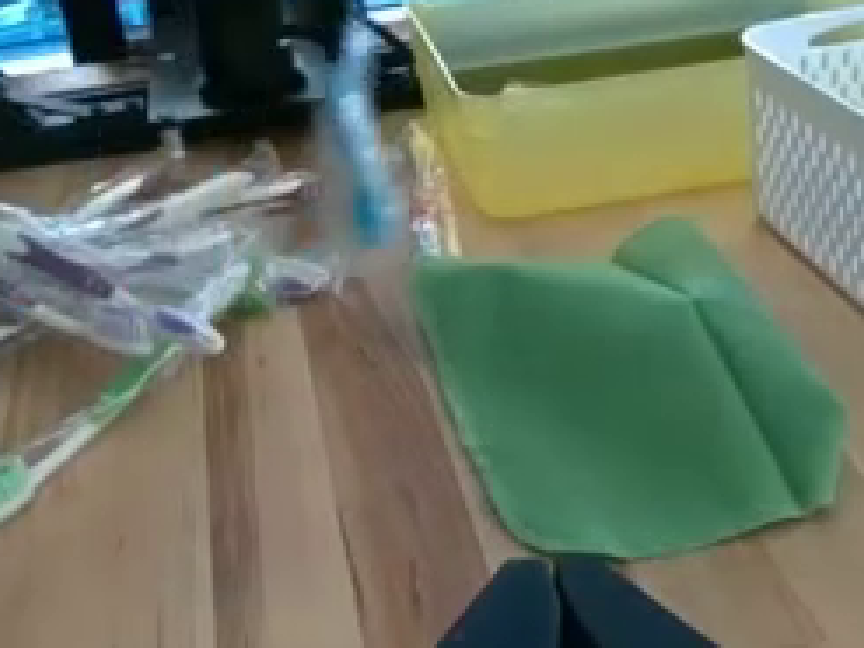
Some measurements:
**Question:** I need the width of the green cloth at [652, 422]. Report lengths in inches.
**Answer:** about 5.0 inches

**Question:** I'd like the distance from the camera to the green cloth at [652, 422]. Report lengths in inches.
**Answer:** about 15.8 inches

